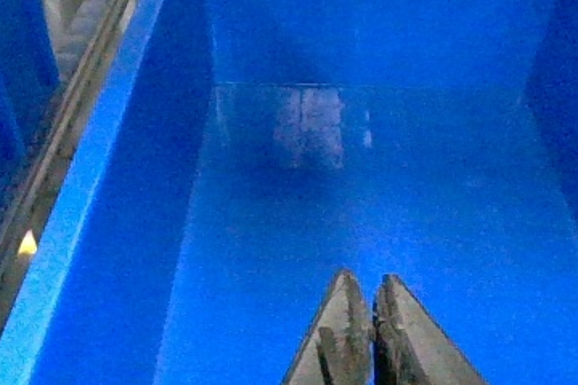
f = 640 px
how much further does the gripper need to advance to be level with the deep blue box located at (82,289)
Answer in mm.
147 millimeters forward.

What move in the plane normal to the approach direction makes the tool tip face the deep blue box located at (82,289) head-on (mm)?
111 millimeters to the left and 134 millimeters down, roughly.

